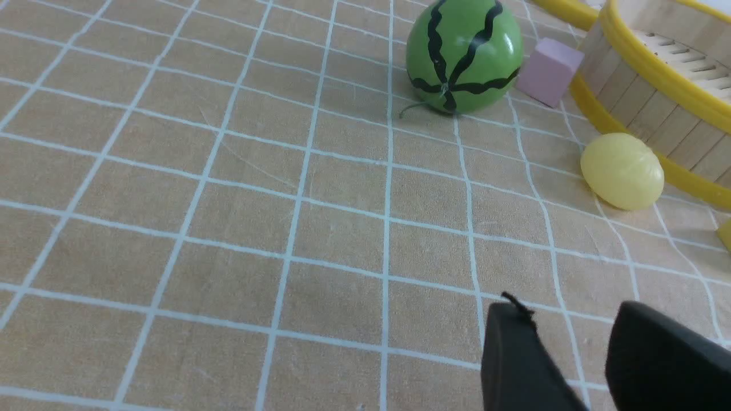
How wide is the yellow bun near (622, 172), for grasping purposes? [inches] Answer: about 2.1 in
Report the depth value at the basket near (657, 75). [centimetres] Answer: about 36.0 cm
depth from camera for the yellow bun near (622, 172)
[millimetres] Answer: about 326 mm
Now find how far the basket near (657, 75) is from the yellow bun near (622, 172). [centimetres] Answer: about 8.8 cm
